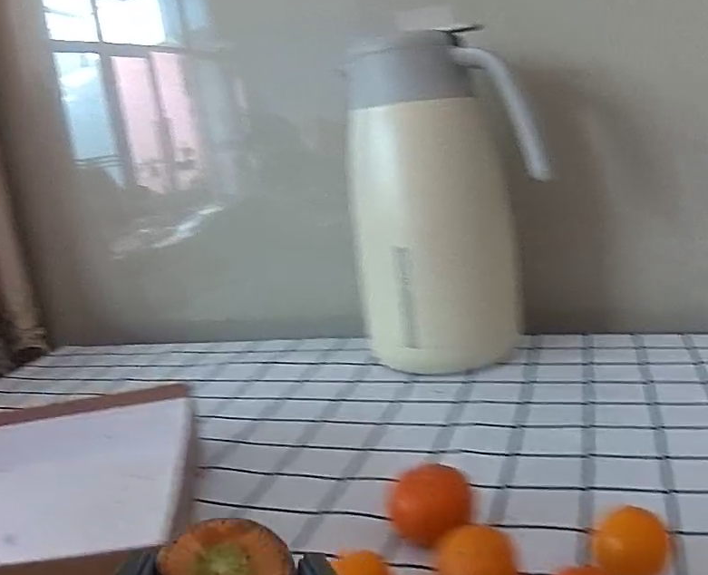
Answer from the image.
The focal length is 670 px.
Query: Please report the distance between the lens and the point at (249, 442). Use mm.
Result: I'd estimate 450mm.
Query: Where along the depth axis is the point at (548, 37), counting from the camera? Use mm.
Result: That's 579mm.
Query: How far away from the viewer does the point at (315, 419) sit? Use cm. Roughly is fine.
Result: It's 48cm away.
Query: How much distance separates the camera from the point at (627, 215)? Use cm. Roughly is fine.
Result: Somewhere near 59cm.
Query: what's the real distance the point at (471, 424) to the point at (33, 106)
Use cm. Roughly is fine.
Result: Looks like 66cm.
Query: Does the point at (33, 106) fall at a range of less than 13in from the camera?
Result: no
